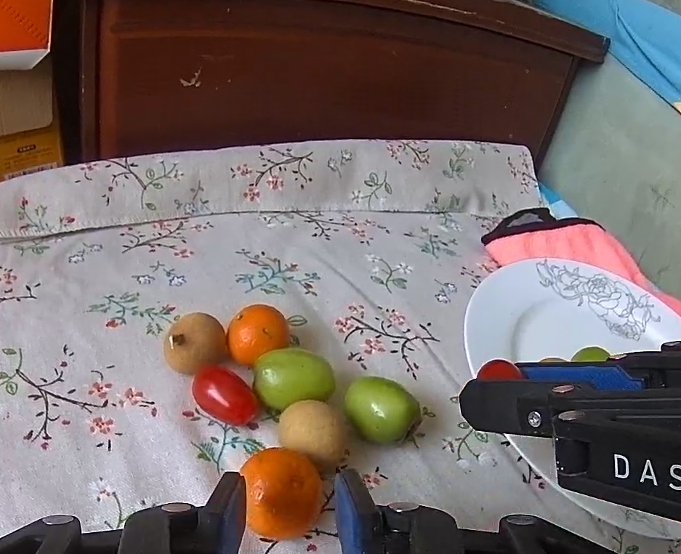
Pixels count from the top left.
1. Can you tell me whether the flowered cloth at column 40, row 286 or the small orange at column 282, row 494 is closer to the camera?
The small orange
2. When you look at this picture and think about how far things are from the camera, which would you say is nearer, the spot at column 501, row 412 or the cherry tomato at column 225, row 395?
The spot at column 501, row 412
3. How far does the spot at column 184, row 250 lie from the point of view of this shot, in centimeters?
32.3 centimetres
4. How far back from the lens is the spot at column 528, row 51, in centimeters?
46.0 centimetres
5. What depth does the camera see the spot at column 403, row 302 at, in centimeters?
31.8 centimetres
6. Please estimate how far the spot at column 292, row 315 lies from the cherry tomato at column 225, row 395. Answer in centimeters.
7.7 centimetres
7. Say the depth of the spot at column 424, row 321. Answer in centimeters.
30.8 centimetres
